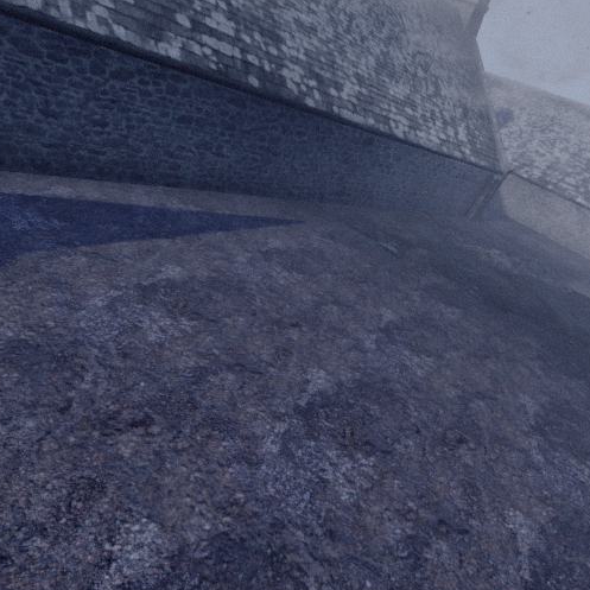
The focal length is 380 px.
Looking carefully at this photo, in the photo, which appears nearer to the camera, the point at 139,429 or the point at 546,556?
the point at 139,429

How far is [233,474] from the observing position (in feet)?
13.4

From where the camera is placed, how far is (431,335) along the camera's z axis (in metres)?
8.47

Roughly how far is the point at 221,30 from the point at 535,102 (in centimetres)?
3345

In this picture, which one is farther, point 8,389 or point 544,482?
point 544,482

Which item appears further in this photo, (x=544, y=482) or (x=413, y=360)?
(x=413, y=360)

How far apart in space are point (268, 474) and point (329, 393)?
1.78 m

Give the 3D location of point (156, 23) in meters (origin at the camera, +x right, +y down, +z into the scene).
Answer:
(-2.94, -5.74, 8.49)

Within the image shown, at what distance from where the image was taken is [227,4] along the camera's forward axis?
394 inches

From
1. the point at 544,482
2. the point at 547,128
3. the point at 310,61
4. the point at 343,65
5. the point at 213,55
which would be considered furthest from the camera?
the point at 547,128

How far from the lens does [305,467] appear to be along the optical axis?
4.47 metres

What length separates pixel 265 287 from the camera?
303 inches

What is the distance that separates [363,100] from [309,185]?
136 inches

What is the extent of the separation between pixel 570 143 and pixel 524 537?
34.1m

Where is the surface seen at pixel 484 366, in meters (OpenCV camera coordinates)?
(4.15, 1.57, 8.12)

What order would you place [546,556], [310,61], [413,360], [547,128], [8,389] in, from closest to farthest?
[8,389], [546,556], [413,360], [310,61], [547,128]

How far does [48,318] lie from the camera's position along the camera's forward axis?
5086 millimetres

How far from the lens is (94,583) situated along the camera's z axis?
2924 millimetres

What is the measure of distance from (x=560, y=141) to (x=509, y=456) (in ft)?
107

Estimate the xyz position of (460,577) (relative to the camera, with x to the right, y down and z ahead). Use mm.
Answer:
(1802, 3088, 3931)

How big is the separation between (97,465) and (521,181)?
110 ft

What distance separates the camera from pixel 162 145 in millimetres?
9635

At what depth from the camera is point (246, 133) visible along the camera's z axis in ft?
35.6
